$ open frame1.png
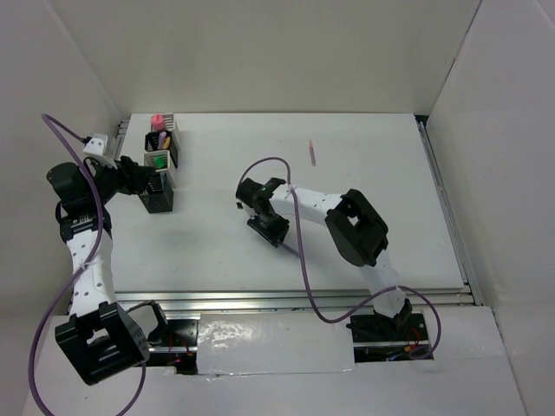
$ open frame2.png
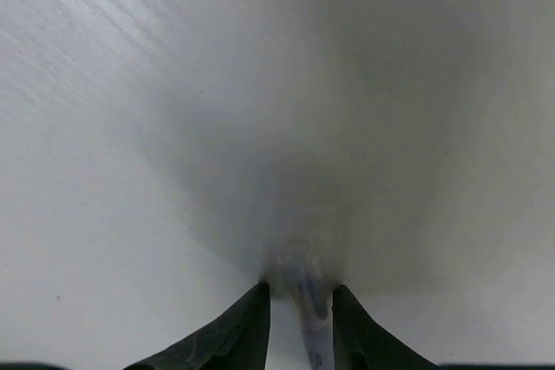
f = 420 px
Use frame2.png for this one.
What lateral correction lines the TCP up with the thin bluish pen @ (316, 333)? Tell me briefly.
Maybe 0.6 cm to the right.
